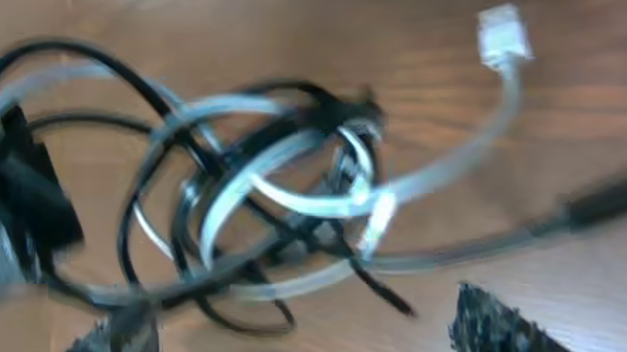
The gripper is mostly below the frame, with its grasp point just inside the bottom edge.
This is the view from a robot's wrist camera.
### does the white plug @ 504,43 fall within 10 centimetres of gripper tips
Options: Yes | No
No

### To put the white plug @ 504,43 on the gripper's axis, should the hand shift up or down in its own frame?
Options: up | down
up

